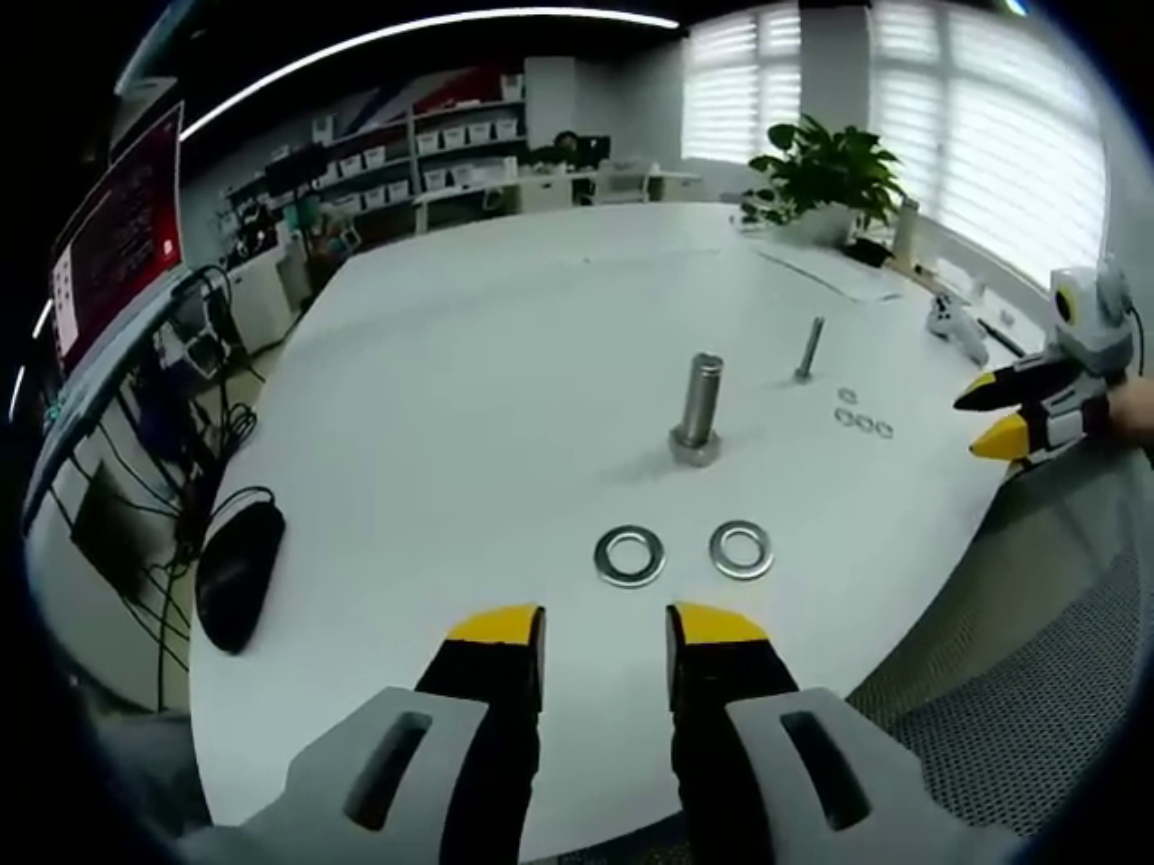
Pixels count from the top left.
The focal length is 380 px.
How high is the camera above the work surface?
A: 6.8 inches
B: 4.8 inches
A
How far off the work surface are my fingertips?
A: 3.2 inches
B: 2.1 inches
B
